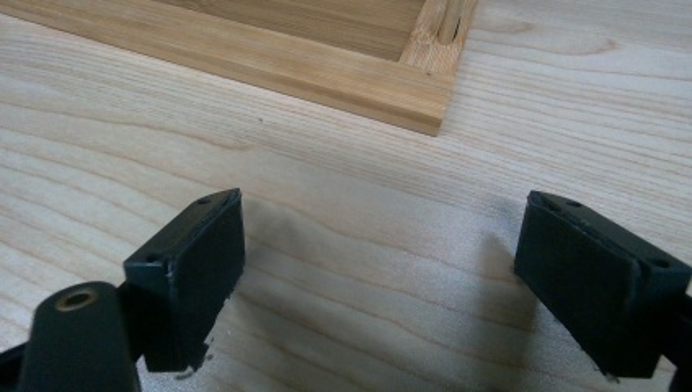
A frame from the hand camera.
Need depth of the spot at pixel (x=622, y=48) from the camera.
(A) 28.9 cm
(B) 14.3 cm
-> B
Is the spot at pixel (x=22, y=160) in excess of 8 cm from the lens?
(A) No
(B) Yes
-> B
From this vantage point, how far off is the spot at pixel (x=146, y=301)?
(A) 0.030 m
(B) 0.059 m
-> B
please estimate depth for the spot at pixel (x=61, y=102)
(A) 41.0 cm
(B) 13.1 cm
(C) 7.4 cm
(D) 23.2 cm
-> B
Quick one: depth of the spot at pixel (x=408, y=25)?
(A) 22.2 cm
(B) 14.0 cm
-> B
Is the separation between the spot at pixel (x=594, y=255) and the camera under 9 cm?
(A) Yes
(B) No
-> A
